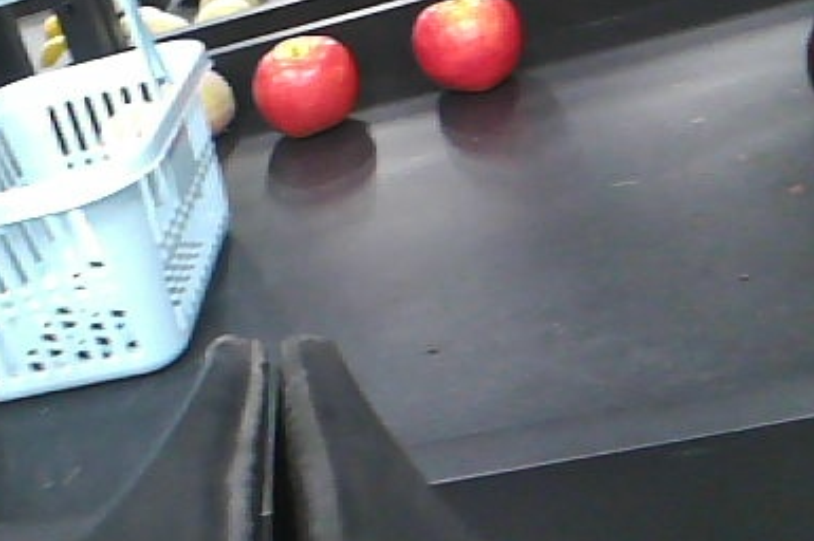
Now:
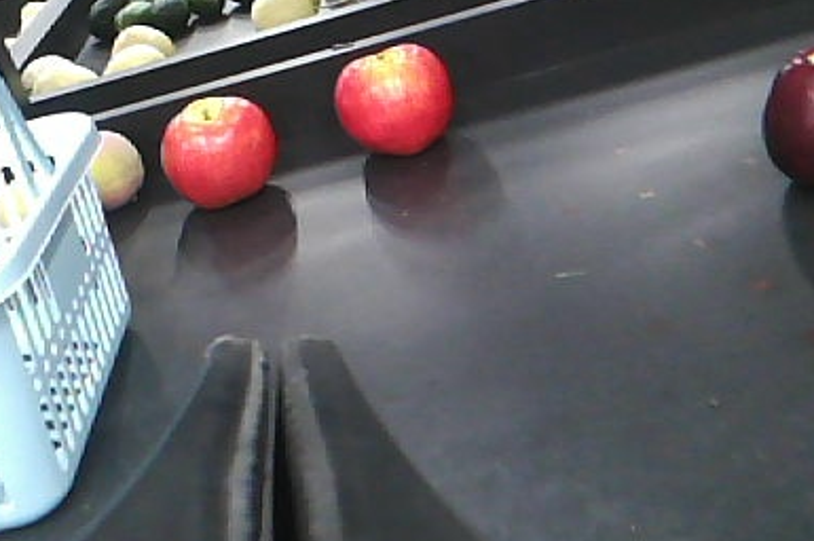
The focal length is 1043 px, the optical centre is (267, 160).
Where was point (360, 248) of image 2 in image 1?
[434, 167]
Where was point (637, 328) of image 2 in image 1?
[682, 223]
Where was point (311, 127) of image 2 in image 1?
[389, 68]
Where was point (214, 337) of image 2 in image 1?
[304, 237]
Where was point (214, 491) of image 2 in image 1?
on the gripper
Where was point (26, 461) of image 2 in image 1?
[153, 315]
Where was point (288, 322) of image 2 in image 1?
[370, 225]
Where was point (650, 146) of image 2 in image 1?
[703, 80]
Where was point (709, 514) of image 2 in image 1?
[735, 356]
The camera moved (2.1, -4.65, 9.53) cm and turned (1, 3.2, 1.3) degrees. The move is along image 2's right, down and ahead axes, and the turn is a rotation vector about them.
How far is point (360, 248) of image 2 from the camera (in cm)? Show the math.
Match in image 1: (434, 167)
Lens distortion: small
Corrected for the turn = (434, 167) rotated by (-1, -3.2, -1.3) degrees = (375, 182)
Disparity in y = 182 − 248 = -66 px
Pixels from centre = 182 − 160 = 22 px
Depth = (focal length × move down − pixels from centre × move ahead) ÷ disparity = (1043 × (-4.65) − 22 × 9.53) ÷ (-66) = (-4849.95 − 209.66) ÷ (-66) = -5059.61 ÷ (-66) = 76.7 cm
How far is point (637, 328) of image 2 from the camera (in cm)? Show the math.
Match in image 1: (682, 223)
Lens distortion: small
Corrected for the turn = (682, 223) rotated by (-1, -3.2, -1.3) degrees = (618, 231)
Disparity in y = 231 − 328 = -97 px
Pixels from centre = 231 − 160 = 71 px
Depth = (focal length × move down − pixels from centre × move ahead) ÷ disparity = (1043 × (-4.65) − 71 × 9.53) ÷ (-97) = (-4849.95 − 676.63) ÷ (-97) = -5526.58 ÷ (-97) = 57.0 cm
